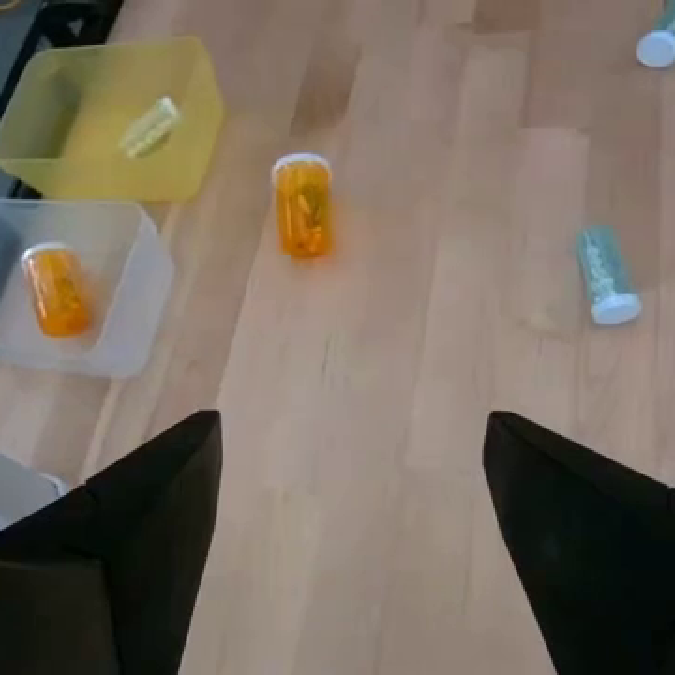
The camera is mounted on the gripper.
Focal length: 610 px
After mirroring the image top-to-bottom, is the small teal cylindrical bottle at (614, 297) on the left or right side?
right
To pan the camera from the orange pill bottle at (300, 175) toward the small teal cylindrical bottle at (614, 297), which way should it turn, right or left?
right
